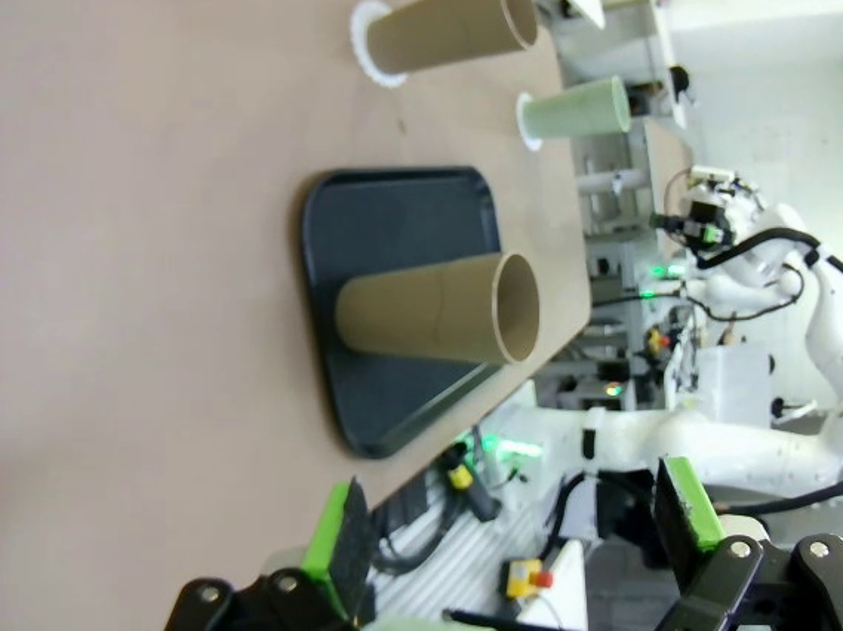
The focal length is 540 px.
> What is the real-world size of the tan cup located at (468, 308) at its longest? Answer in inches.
around 6.6 inches
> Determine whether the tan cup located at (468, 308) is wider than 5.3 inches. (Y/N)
N
